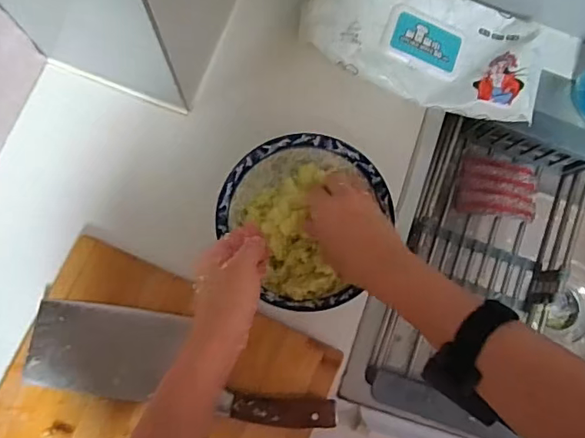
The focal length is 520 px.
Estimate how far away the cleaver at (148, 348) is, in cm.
52.6
